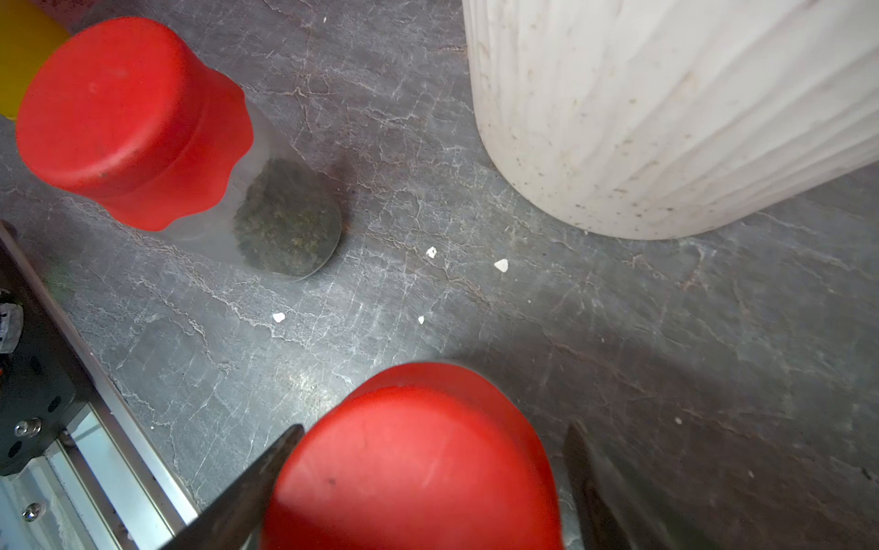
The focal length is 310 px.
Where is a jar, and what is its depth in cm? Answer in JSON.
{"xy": [142, 132], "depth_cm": 9.8}
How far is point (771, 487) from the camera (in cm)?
15.9
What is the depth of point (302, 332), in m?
0.213
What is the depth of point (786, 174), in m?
0.115
